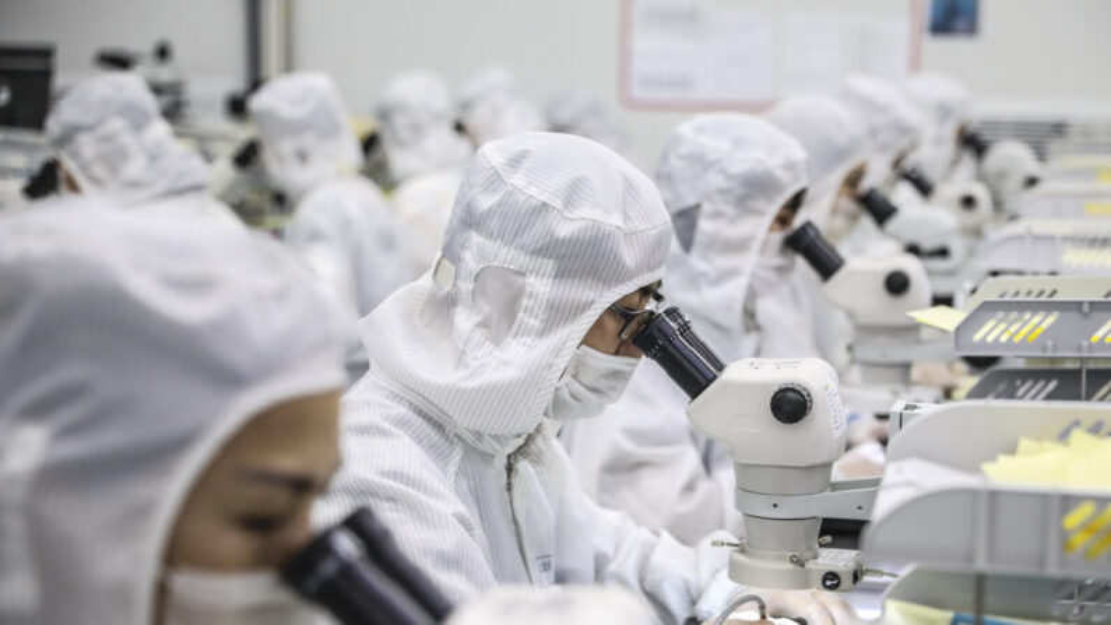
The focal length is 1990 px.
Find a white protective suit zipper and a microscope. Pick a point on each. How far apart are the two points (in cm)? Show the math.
White protective suit zipper: pixel (514, 512), depth ≈ 179.8 cm
Microscope: pixel (772, 453), depth ≈ 173.7 cm
Offset across the image ≈ 23.3 cm
Depth offset = 179.8 − 173.7 = 6.1 cm
Straight-line distance = √(offset across the image² + depth offset²) = √(23.3² + 6.1²) = 24.1 cm
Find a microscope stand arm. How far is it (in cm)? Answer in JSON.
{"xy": [815, 504], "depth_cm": 175.4}
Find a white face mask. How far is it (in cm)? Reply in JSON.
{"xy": [590, 385], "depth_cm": 182.2}
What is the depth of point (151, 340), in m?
1.17
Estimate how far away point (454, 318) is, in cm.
172.9
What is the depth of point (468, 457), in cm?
175.5
